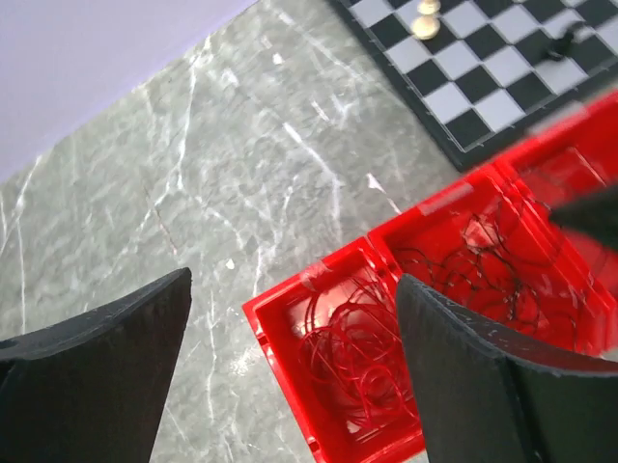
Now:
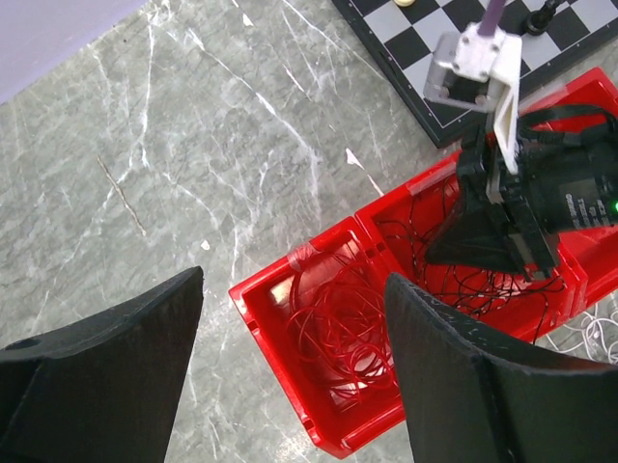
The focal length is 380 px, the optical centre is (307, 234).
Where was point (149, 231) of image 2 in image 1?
[179, 250]
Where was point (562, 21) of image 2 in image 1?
[587, 47]
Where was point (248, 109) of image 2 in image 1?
[276, 137]
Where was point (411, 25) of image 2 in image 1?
[432, 56]
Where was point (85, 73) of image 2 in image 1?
[135, 109]
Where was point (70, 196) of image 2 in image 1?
[113, 217]
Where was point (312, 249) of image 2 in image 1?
[324, 267]
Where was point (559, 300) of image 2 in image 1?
[589, 329]
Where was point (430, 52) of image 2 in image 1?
[450, 80]
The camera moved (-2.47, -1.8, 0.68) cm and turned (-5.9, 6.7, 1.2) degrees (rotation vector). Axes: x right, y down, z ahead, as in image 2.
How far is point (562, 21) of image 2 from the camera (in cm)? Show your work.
Same point in image 1: (587, 47)
Lens distortion: small
Without the rotation = (587, 47) rotated by (5.9, -6.7, -1.2) degrees = (533, 7)
Disparity in x = 533 − 562 = -29 px
Pixels from centre = 533 − 307 = 226 px
Depth = (focal length × move right − pixels from centre × move ahead) / disparity = (380 × (-2.47) − 226 × 0.68) / (-29) = (-938.6 − 153.68) / (-29) = -1092.28 / (-29) = 37.7 cm
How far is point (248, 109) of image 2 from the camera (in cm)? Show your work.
Same point in image 1: (276, 137)
Lens distortion: small
Without the rotation = (276, 137) rotated by (5.9, -6.7, -1.2) degrees = (226, 93)
Disparity in x = 226 − 248 = -22 px
Pixels from centre = 226 − 307 = -81 px
Depth = (focal length × move right − pixels from centre × move ahead) / disparity = (380 × (-2.47) − (-81) × 0.68) / (-22) = (-938.6 − (-55.08)) / (-22) = -883.52 / (-22) = 40.2 cm
